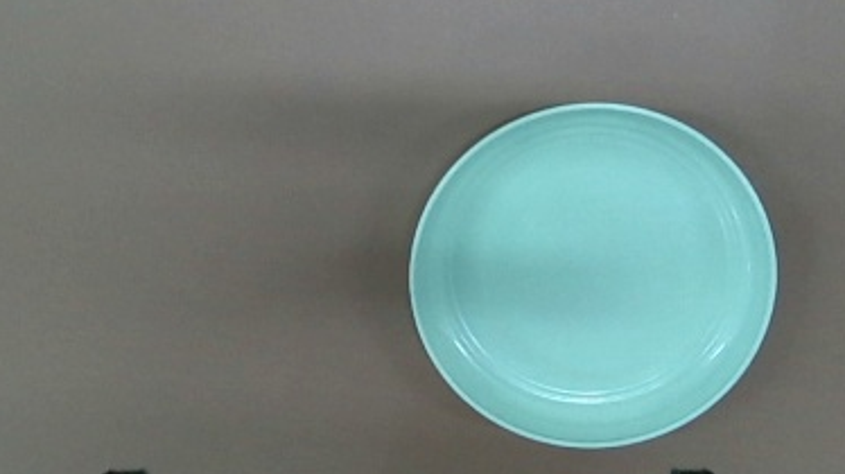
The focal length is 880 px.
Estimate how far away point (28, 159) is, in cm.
49.9
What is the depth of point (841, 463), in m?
0.517
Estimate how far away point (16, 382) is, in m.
0.530
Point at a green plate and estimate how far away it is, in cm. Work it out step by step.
Location: (593, 256)
Edge pixels: (412, 275), (776, 275)
Span in the image = 776 - 412 = 364 px
Actual span ≈ 19.6 cm
Depth = focal length × actual span / span in the image = 880 × 19.6 / 364 = 47.4 cm
